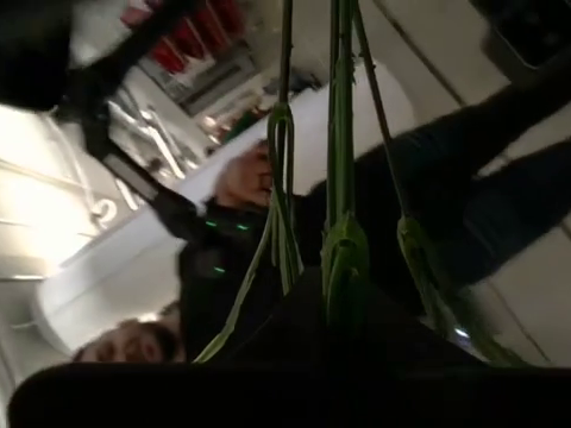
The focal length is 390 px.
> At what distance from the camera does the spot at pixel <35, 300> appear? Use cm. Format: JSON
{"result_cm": 267.3}
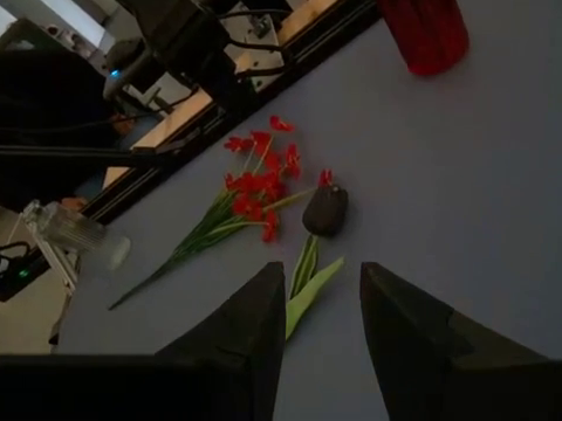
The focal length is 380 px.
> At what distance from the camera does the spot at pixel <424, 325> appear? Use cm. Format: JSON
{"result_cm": 6.8}
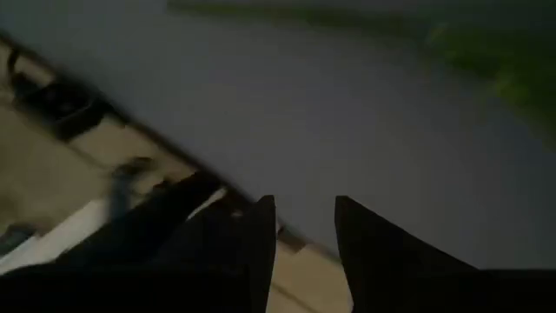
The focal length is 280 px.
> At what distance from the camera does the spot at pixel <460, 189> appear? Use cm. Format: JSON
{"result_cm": 17.1}
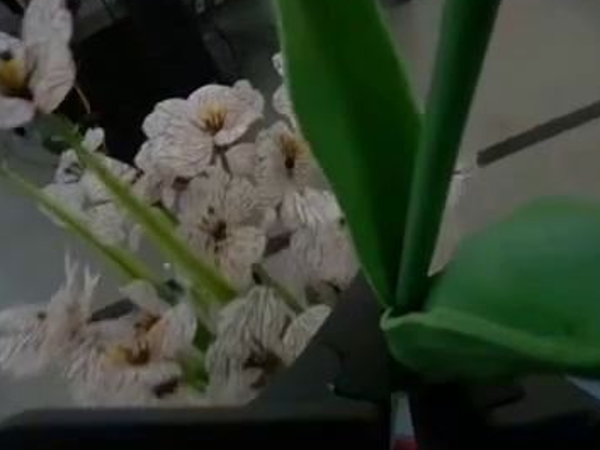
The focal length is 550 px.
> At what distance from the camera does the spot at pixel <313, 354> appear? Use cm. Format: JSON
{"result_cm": 7.3}
